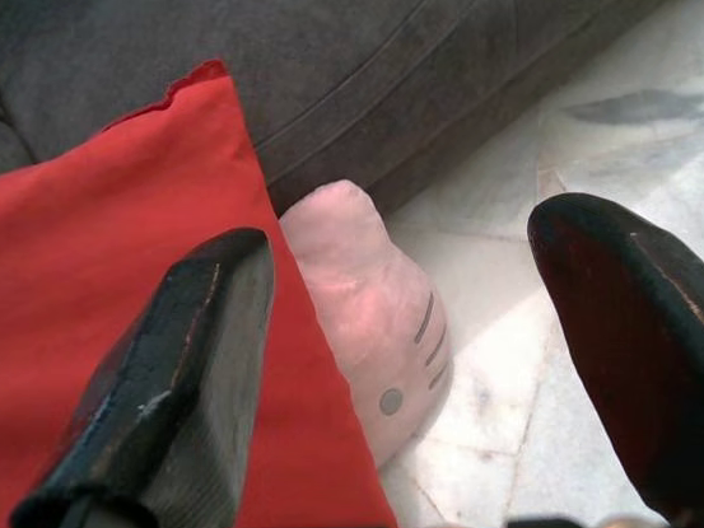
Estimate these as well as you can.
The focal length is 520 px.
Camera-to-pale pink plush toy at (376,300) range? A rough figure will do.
Approximately 55cm.
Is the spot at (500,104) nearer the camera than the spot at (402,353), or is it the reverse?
The spot at (402,353).
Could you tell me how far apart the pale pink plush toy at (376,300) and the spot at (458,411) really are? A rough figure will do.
Approximately 24cm.
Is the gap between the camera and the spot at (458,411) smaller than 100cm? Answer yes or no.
Yes.
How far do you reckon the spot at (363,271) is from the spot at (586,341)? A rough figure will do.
Approximately 46cm.
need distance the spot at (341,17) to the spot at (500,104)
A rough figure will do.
Approximately 30cm.
